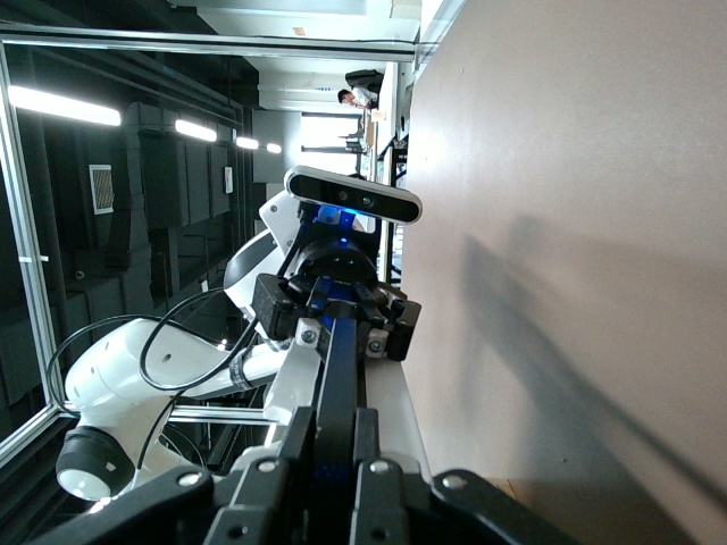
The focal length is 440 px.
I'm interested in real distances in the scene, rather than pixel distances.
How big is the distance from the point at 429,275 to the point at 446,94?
33.3 cm

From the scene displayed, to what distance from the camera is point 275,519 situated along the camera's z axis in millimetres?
93

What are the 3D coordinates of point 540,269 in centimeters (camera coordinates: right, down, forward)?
(14.0, -0.4, 35.2)

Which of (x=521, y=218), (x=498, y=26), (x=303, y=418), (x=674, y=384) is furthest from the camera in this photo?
(x=498, y=26)

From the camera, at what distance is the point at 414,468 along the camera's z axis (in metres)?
0.16

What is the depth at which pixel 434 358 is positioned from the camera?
2.570 feet

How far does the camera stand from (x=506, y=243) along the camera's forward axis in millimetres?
435

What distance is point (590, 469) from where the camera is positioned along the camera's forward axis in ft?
0.87

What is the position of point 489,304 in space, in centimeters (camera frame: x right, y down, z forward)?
(13.4, 3.3, 48.2)

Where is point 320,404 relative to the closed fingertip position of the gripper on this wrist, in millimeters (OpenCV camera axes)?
(-5, -15, -13)

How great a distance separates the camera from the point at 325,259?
294mm

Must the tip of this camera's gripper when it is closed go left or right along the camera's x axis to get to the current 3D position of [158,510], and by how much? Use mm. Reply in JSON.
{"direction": "left", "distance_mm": 37}

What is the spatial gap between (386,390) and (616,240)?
157 mm

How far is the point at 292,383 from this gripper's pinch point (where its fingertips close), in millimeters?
69

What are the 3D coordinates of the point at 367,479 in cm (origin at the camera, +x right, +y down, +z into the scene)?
(0.0, 5.3, 11.2)

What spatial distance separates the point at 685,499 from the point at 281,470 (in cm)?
18.5

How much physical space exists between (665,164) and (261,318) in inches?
9.11

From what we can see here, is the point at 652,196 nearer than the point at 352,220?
Yes

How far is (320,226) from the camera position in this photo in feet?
1.03

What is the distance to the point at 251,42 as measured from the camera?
116.9 cm

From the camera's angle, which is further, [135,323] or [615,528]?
[135,323]

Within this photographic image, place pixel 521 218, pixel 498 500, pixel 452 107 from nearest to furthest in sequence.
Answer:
1. pixel 498 500
2. pixel 521 218
3. pixel 452 107

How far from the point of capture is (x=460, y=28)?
26.48 inches

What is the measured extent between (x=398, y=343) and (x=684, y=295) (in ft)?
0.46

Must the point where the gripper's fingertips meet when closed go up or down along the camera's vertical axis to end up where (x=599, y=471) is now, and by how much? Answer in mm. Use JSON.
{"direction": "down", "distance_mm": 57}

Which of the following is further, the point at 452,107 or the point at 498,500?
the point at 452,107

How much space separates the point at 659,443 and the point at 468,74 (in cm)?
54.1
